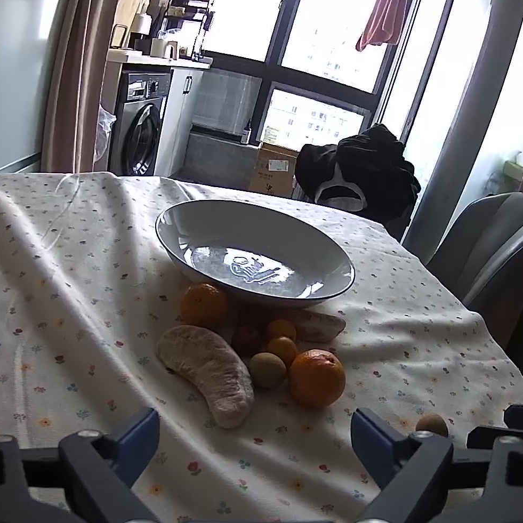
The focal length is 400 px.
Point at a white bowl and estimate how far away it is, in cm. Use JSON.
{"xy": [263, 254], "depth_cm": 45.2}
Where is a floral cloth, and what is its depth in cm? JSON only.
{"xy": [17, 312], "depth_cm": 27.7}
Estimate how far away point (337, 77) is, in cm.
245.4
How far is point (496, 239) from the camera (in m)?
1.11
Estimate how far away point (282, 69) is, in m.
2.46
